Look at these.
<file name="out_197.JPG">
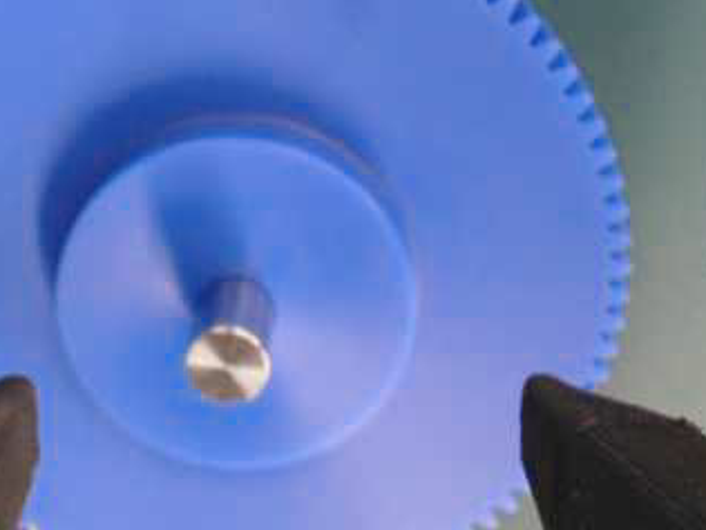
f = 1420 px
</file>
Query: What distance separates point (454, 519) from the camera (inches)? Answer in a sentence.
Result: From the viewpoint of this photo, point (454, 519) is 9.6 inches away.
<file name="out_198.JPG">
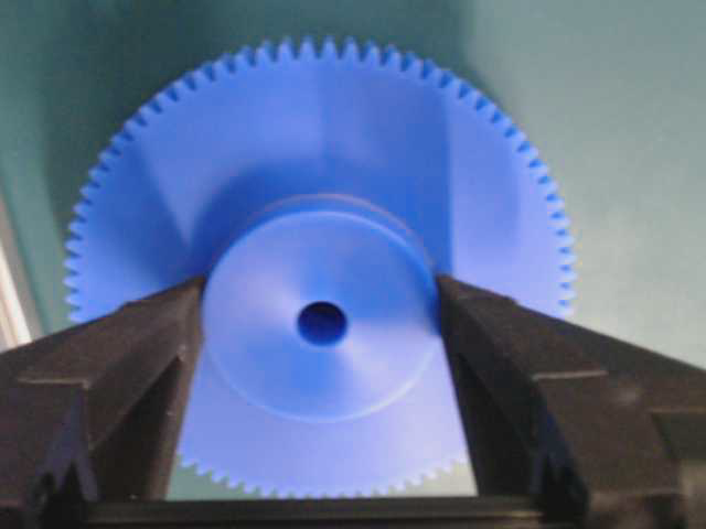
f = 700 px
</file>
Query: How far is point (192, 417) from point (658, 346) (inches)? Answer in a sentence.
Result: In the real scene, point (192, 417) and point (658, 346) are separated by 5.4 inches, point to point.
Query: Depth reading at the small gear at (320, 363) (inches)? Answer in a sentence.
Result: Relative to the camera, the small gear at (320, 363) sits at a depth of 6.2 inches.
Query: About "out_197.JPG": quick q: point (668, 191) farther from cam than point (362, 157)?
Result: Yes.
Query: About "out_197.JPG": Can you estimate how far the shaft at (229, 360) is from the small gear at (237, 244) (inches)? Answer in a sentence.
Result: The shaft at (229, 360) lies at a distance from the small gear at (237, 244) of about 0.8 inches.
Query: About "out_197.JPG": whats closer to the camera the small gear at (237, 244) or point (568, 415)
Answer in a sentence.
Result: Between the small gear at (237, 244) and point (568, 415), the lens is nearest to point (568, 415).
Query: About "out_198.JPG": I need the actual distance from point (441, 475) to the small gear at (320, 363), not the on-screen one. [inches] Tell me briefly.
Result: Straight-line distance, point (441, 475) to the small gear at (320, 363): 3.7 inches.
